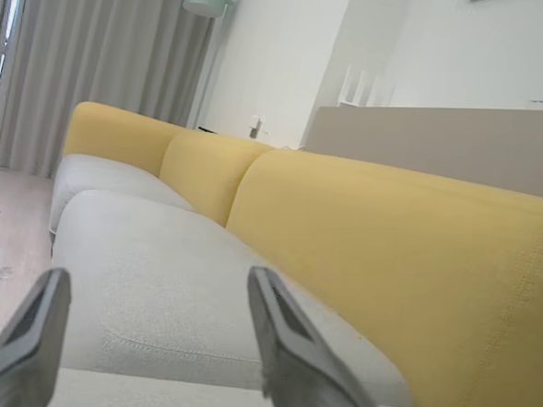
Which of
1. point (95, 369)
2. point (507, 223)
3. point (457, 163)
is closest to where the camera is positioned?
point (95, 369)

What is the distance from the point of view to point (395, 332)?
0.902 m

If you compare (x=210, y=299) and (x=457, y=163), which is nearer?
(x=210, y=299)

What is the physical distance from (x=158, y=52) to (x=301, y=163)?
2483mm

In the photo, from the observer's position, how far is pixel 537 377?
79.6cm

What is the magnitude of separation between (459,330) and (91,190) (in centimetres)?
123.6

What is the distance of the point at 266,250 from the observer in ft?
4.625

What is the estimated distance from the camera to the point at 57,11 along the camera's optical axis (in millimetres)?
3129

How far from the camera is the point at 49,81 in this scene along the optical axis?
3.179 m

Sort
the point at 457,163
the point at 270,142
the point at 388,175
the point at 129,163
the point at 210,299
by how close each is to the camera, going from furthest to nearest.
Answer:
the point at 129,163, the point at 270,142, the point at 457,163, the point at 388,175, the point at 210,299

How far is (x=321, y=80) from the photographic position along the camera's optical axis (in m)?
2.026

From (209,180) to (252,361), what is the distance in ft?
4.469

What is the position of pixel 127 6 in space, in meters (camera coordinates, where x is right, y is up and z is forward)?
(-1.064, 1.485, 3.343)

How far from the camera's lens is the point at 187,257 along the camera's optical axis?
915 millimetres

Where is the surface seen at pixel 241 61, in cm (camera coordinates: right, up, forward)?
(-19.1, 87.4, 289.3)

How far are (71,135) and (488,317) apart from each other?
2.489 m

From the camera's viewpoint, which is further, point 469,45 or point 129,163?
point 129,163

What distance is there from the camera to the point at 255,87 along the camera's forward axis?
8.568ft

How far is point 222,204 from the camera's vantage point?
1786 mm

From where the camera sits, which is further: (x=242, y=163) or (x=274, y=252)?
(x=242, y=163)

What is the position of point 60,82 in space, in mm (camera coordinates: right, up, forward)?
(-1568, 936, 3217)

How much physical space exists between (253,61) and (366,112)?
1229 mm

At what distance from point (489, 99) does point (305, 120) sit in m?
0.668
